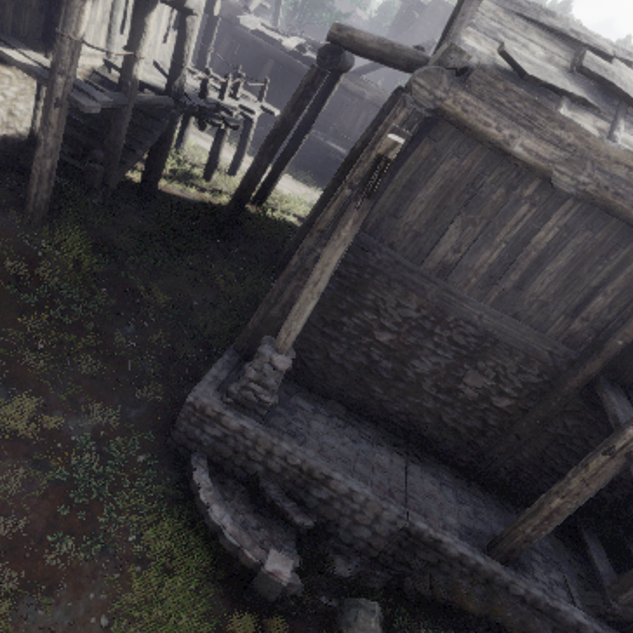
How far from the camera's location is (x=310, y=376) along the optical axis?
438 inches

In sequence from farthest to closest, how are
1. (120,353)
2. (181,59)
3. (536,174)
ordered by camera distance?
(181,59)
(120,353)
(536,174)

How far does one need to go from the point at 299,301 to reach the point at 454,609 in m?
5.91

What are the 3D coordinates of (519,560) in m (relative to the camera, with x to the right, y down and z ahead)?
(3.32, 4.14, 9.65)

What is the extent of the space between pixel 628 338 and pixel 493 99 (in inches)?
174

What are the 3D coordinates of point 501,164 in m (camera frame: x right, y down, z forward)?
(2.75, -2.28, 9.60)

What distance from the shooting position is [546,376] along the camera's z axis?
10.6 meters

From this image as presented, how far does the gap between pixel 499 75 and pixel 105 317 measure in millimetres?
7857

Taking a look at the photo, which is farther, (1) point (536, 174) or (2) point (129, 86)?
(2) point (129, 86)

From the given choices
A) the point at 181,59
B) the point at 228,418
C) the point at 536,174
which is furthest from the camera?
the point at 181,59

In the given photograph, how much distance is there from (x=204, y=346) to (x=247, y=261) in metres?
4.23

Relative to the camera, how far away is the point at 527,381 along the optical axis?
10.7 meters

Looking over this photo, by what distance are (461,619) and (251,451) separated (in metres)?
4.61

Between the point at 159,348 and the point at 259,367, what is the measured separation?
3.06 meters

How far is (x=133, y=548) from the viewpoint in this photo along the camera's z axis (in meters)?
7.46

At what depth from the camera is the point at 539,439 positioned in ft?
36.0

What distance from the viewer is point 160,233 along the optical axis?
13.7m

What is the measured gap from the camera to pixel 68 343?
9.78 meters

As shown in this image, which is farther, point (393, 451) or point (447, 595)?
point (393, 451)

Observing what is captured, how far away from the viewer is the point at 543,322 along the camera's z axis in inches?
407

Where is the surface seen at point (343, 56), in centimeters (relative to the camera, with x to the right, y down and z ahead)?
(47, -602, 1417)

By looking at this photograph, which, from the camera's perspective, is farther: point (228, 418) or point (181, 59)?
point (181, 59)

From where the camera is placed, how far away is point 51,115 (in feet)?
32.0
